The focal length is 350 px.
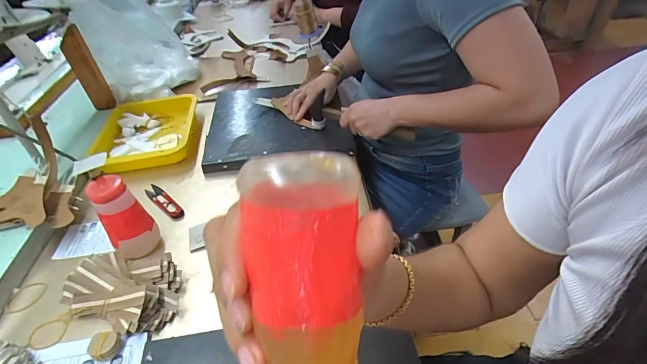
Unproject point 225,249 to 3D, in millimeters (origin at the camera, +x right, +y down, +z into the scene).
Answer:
(-41, 29, 149)

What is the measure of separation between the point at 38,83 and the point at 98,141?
47.5 centimetres

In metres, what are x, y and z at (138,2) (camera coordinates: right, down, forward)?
(-0.422, -0.410, 0.805)

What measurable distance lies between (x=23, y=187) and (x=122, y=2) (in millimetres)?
472

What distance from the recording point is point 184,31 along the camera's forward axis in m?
1.28

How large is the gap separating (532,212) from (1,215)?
0.72 meters

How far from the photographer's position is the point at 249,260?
14.1 cm

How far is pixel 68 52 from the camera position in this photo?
75.4cm

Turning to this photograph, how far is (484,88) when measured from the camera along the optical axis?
49.6cm

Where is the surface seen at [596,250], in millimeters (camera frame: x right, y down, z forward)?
(165, 41, 213)

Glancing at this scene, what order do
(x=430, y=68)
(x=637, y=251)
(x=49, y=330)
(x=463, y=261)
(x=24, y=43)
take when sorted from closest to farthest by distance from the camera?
(x=637, y=251) → (x=463, y=261) → (x=49, y=330) → (x=430, y=68) → (x=24, y=43)

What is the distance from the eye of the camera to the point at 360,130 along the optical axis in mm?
635

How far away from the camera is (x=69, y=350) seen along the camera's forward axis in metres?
0.43

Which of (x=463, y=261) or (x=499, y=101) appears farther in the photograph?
(x=499, y=101)

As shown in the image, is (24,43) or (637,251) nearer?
(637,251)

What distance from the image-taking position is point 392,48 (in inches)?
23.68

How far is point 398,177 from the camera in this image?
75.8 cm

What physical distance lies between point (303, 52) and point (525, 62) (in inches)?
29.43

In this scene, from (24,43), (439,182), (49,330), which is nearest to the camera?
(49,330)

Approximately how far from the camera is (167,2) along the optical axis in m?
1.38

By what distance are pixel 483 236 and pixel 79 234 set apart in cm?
60.6

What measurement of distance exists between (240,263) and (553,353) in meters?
0.21

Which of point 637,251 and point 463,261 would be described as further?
point 463,261
